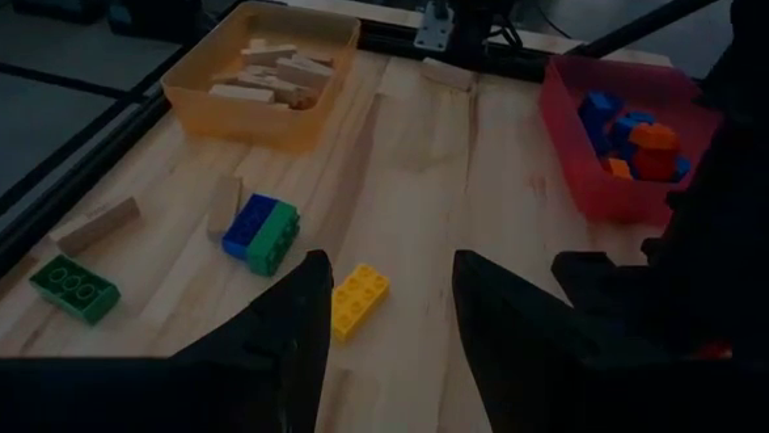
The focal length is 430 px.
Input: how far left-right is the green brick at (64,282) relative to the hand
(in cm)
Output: left 25.0
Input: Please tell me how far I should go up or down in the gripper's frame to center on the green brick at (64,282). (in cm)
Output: down 12.5
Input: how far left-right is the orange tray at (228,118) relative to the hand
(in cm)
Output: left 16.1
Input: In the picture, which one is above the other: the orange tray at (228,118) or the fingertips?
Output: the orange tray at (228,118)
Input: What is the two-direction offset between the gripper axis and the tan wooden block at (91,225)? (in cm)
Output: left 25.7, then down 9.8
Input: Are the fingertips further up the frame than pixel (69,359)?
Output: yes
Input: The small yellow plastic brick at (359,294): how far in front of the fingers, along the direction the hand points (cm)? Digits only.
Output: 21.4
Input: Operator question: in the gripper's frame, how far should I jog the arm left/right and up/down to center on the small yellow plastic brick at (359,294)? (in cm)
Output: left 1.0, then down 14.2
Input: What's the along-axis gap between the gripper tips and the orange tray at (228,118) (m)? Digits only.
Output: 0.395
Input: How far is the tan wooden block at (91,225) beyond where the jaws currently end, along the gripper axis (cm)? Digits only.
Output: 25.9
